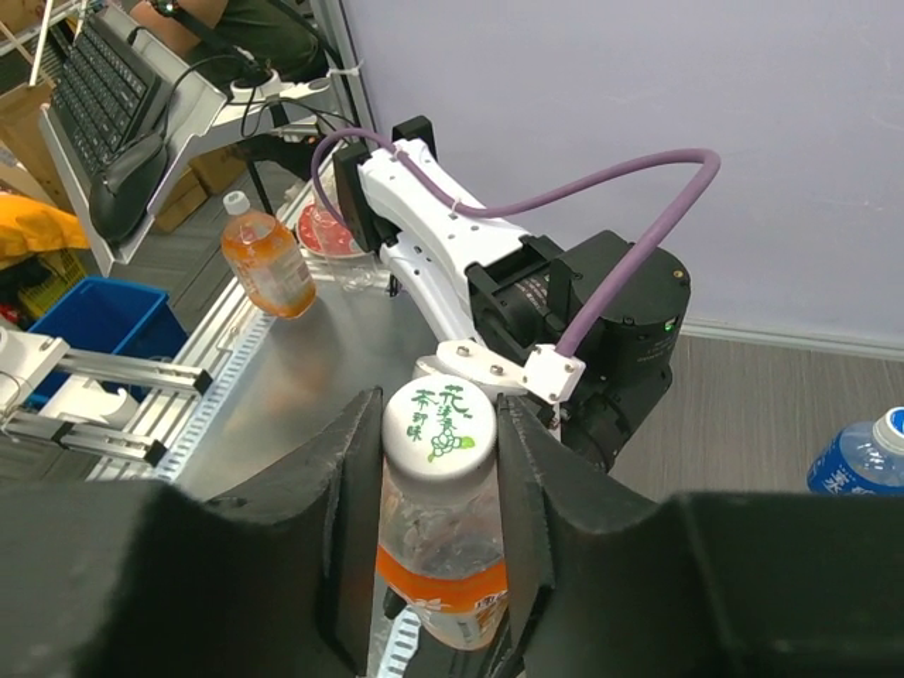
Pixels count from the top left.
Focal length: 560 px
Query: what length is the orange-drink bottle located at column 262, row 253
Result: ~20.1 cm
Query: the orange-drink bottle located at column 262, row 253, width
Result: ~10.1 cm
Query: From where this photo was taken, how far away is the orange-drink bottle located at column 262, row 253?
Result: ~76.1 cm
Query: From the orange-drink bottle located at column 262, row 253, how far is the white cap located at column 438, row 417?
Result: ~69.2 cm
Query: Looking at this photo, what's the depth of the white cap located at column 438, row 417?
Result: ~13.6 cm
